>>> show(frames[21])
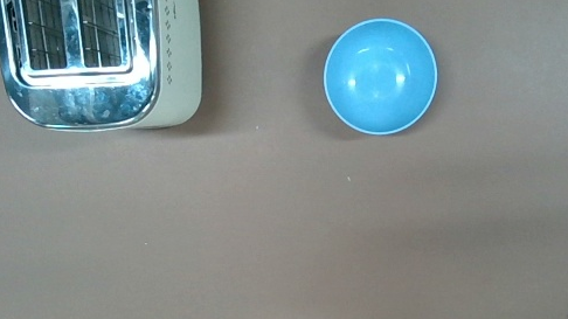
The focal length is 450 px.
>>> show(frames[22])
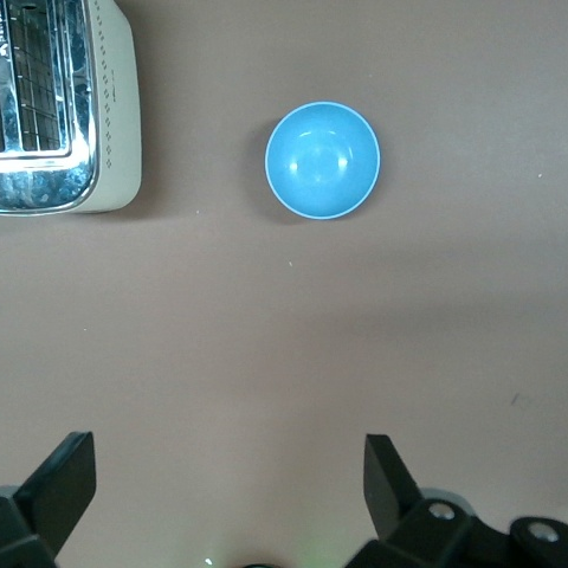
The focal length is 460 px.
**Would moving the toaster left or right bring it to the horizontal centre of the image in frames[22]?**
right

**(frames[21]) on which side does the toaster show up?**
left

